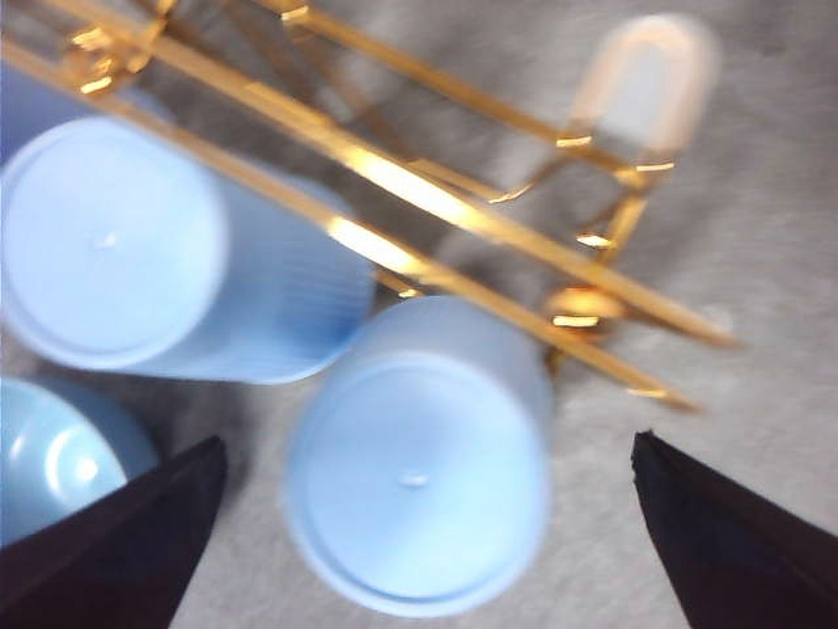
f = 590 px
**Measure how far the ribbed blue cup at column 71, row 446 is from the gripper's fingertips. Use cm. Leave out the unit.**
23.8

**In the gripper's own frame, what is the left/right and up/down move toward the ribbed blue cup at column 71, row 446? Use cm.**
left 17.2 / down 9.0

